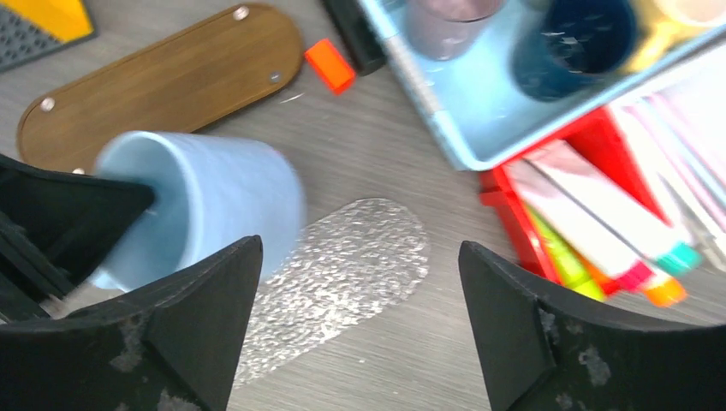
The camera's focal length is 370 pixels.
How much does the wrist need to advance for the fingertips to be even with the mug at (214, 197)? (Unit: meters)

Approximately 0.039 m.

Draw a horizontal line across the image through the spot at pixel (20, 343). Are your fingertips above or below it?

In the image, the fingertips are above the spot at pixel (20, 343).

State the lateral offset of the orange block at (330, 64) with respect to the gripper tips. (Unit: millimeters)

Roughly 34 mm left.

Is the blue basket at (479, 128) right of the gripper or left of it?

Right for the blue basket at (479, 128).

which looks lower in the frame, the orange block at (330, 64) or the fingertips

In the frame, the fingertips appear lower than the orange block at (330, 64).

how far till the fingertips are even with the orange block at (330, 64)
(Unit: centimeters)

27.3 cm forward.

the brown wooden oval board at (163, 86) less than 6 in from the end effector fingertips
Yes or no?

no

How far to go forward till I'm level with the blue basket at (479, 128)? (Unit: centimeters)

Looks like 23.9 cm.

